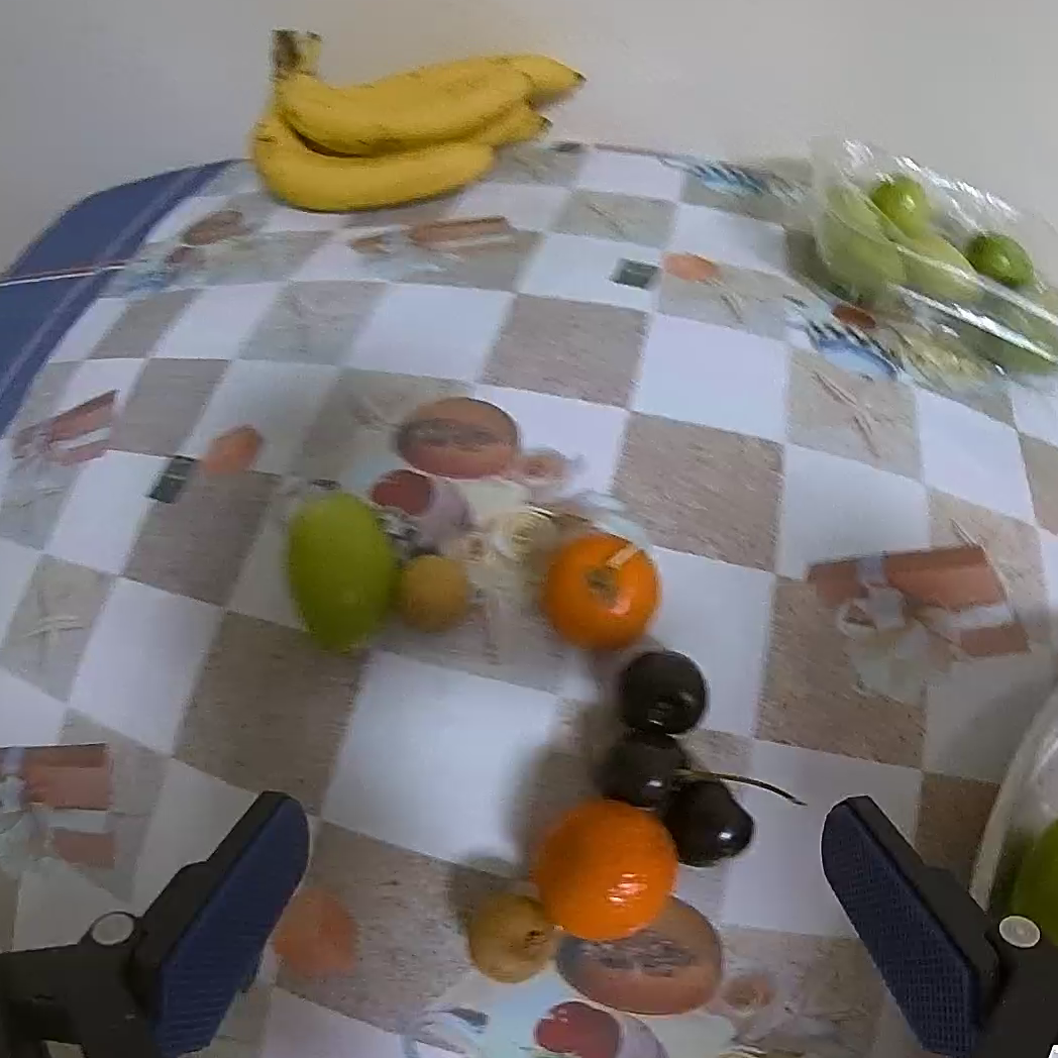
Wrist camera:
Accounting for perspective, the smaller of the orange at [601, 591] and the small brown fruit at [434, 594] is the small brown fruit.
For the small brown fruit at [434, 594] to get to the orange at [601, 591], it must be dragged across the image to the right.
